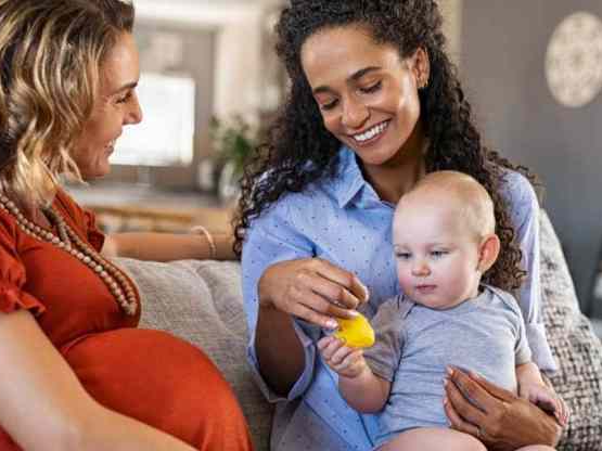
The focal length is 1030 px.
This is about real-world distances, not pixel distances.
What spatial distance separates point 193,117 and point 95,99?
9413 mm

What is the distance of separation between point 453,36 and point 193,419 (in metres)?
6.39

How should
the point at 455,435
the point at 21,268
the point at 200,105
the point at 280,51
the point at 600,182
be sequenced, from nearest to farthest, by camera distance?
1. the point at 21,268
2. the point at 455,435
3. the point at 280,51
4. the point at 600,182
5. the point at 200,105

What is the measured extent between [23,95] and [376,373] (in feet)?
2.32

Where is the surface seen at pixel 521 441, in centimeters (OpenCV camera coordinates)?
(35, 34, 165)

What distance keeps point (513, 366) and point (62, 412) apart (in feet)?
2.86

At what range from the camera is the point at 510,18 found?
6.89 meters

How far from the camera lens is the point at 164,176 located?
34.6 feet

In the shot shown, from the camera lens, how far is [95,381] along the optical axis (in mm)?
1271

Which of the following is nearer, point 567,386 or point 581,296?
point 567,386

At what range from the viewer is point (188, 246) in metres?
2.21

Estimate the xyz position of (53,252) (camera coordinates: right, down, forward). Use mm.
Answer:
(-311, 33, 1293)

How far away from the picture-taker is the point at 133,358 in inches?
51.4

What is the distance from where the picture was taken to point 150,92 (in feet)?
34.0

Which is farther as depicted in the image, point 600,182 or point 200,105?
point 200,105

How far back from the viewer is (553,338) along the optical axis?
2.19 metres

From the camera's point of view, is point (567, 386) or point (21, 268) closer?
point (21, 268)

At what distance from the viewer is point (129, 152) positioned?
1038 centimetres

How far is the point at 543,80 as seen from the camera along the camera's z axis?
6.61 meters

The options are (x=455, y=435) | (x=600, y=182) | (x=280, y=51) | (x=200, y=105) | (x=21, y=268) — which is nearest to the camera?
(x=21, y=268)

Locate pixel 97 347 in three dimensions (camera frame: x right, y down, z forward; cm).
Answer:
(-26, 15, 129)

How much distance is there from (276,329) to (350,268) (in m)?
0.16

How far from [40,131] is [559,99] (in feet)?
18.4
